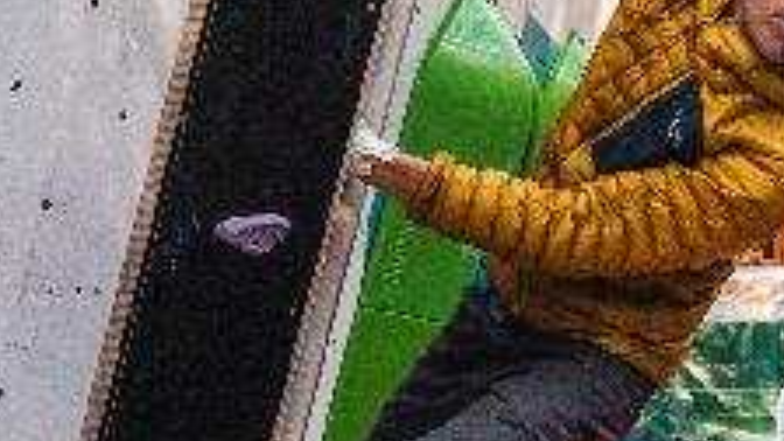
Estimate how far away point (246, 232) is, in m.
2.047
